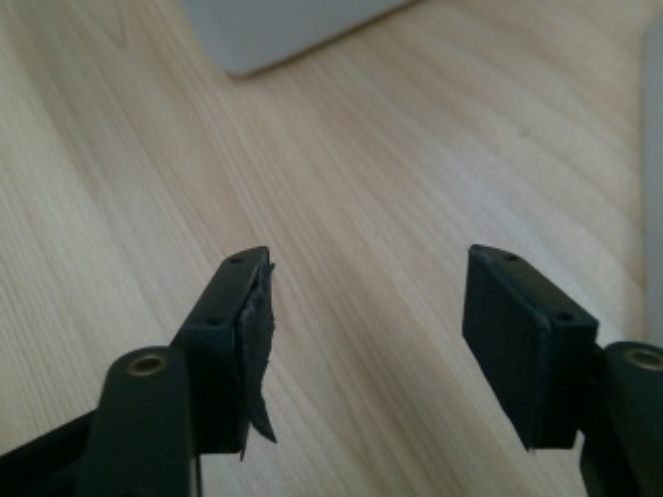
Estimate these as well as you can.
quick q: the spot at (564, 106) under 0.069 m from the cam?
no
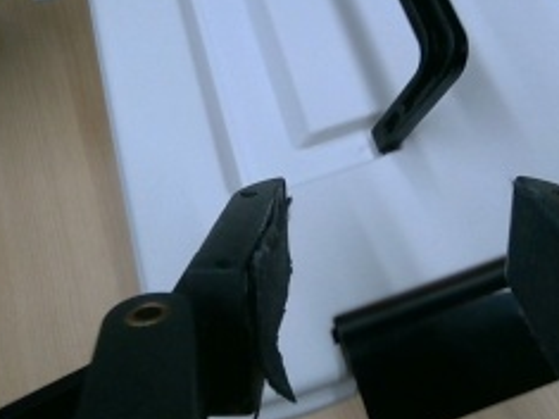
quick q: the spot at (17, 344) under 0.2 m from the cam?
no
